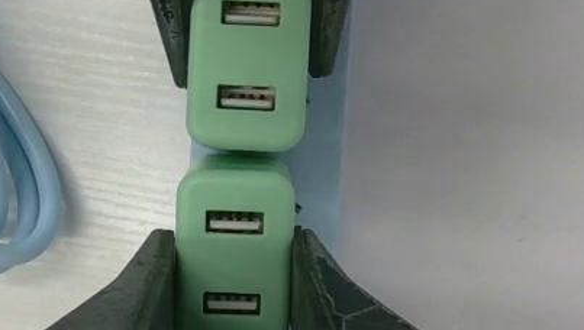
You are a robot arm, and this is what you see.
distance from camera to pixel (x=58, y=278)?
roughly 21 centimetres

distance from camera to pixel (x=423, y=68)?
roughly 21 centimetres

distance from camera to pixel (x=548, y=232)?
roughly 22 centimetres

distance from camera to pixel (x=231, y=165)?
roughly 13 centimetres

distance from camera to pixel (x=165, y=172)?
roughly 21 centimetres

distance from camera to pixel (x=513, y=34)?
roughly 21 centimetres

